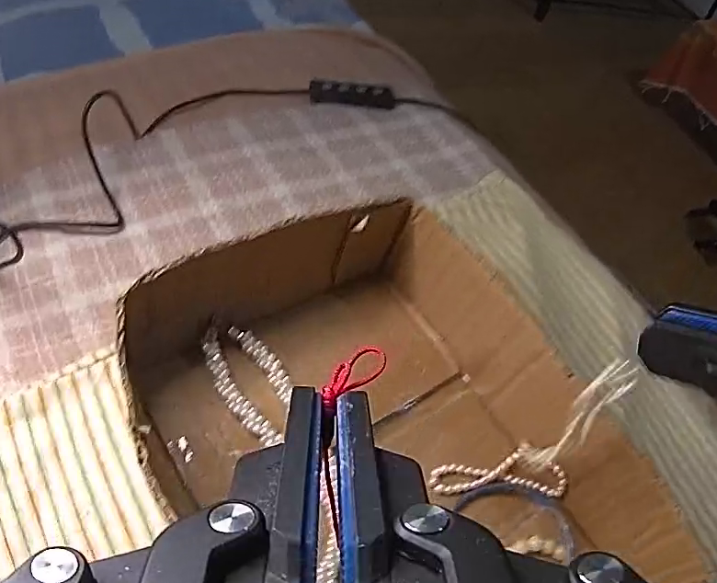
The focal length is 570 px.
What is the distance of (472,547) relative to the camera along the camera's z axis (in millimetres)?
75

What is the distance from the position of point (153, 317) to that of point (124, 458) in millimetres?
68

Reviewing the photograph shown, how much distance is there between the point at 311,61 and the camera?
473mm

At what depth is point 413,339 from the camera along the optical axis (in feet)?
1.019

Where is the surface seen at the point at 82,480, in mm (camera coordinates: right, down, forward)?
(-123, 87, 225)

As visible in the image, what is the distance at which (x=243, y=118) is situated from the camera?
0.400 metres

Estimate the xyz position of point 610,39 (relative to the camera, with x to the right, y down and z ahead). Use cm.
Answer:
(89.0, -85.8, 168.9)

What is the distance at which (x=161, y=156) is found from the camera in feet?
1.171

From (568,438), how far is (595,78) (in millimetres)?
1453

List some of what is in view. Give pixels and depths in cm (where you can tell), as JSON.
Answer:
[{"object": "twisted pearl strand", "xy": [227, 389]}, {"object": "open cardboard box", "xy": [472, 302], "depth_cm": 28.7}, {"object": "thin red cord", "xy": [357, 370]}]

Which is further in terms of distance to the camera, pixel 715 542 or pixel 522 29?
pixel 522 29

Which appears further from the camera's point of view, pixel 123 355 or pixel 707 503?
pixel 707 503

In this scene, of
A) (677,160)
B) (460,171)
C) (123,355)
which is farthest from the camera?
(677,160)

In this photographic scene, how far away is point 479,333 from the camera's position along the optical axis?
11.41 inches

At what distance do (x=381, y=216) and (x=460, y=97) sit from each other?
98.0 centimetres

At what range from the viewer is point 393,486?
3.73 inches

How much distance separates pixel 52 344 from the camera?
0.857 ft

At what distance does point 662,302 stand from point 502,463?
80.1 cm
